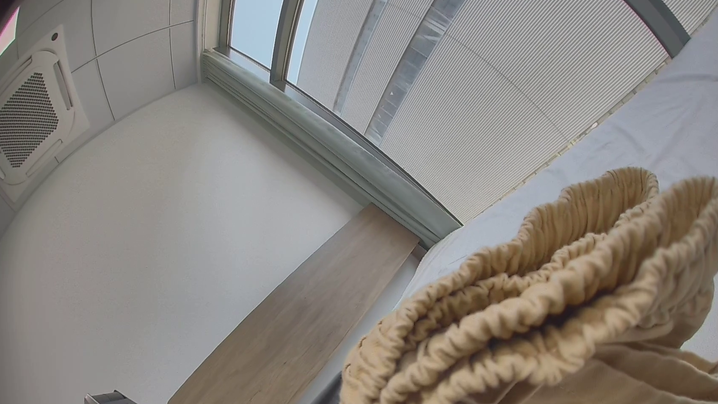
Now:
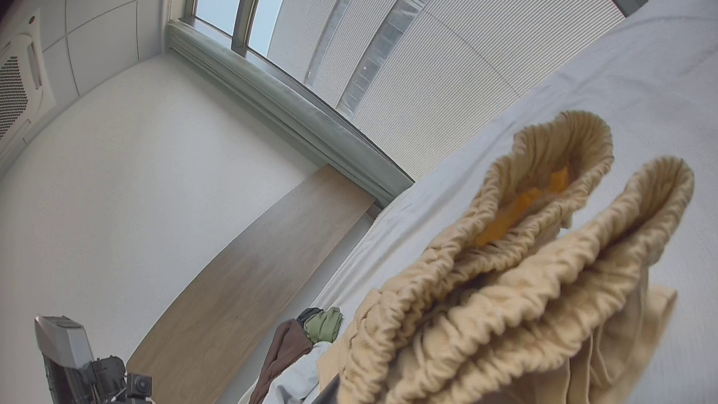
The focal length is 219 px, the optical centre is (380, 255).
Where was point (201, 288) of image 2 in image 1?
[248, 332]
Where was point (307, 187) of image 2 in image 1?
[352, 227]
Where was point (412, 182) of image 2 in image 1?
[459, 224]
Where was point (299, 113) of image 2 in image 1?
[343, 152]
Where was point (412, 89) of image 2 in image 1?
[459, 130]
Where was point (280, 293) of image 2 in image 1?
[328, 339]
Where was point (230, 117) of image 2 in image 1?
[271, 152]
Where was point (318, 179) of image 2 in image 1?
[363, 219]
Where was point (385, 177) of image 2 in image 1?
[430, 218]
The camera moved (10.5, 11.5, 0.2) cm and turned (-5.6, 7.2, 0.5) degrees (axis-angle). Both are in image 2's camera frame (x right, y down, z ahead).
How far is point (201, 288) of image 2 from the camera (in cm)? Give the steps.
Same point in image 1: (248, 332)
Lens distortion: too large to triangulate
Depth ≈ 76.7 cm
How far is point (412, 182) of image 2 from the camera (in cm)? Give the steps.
Same point in image 1: (459, 224)
Lens distortion: small
Corrected for the turn = (459, 224) rotated by (5.6, -7.2, -0.5) degrees = (430, 203)
Disparity in y = 203 - 182 = 21 px
Pixels from centre = 203 - 255 = -52 px
Depth = (focal length × move down - pixels from centre × move ahead) / disparity = (219 × 11.5 - (-52) × 0.2) / 21 = (2518.5 - (-10.4)) / 21 = 2528.9 / 21 = 120.4 cm
